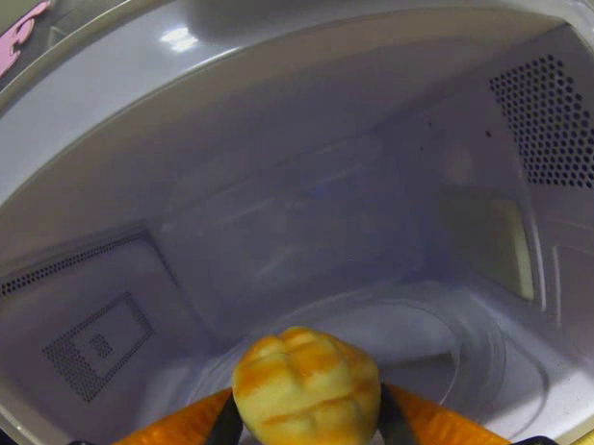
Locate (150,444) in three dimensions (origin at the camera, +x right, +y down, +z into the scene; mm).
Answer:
(-51, 82, 71)

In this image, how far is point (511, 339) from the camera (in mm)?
146

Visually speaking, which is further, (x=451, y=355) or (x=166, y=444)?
(x=451, y=355)

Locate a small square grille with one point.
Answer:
(99, 346)

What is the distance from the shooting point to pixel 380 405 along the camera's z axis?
109 millimetres

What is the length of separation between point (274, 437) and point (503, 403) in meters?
0.113

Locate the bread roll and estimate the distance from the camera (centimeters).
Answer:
(306, 396), 10.1 centimeters

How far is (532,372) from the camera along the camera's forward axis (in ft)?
0.369

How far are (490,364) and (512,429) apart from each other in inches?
2.11

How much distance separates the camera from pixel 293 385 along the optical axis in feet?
0.341

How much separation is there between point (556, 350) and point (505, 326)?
0.047m

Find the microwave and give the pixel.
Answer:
(300, 196)

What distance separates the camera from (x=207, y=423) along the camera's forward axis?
0.305ft

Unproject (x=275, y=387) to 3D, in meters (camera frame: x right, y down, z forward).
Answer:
(-0.009, 0.072, 0.105)

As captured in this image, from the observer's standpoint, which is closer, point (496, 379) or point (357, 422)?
point (357, 422)

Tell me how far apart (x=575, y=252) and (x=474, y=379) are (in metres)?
0.096

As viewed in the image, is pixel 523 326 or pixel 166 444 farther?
pixel 523 326

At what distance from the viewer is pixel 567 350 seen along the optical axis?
106mm

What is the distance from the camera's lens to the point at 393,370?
0.170 meters

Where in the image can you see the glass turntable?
[435, 359]

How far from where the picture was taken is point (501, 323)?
16.4 cm
